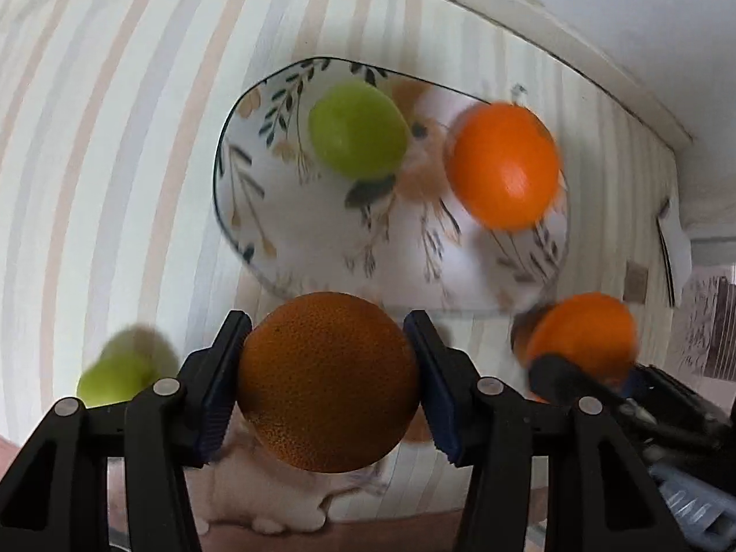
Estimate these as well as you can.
(1) Given the flowered oval plate seen at (x=398, y=242) and the green fruit seen at (x=359, y=133), return the one farther from the camera.
Solution: the flowered oval plate
(2) open gripper how much for the green fruit seen at (x=359, y=133)? (Unit: m)
Solution: about 0.058 metres
(3) Any idea how far the flowered oval plate seen at (x=398, y=242) is from the dull orange fruit seen at (x=327, y=389)? (Unit: m)
Solution: about 0.167 metres
(4) the depth at the dull orange fruit seen at (x=327, y=389)? (Unit: m)
Solution: about 0.081 metres
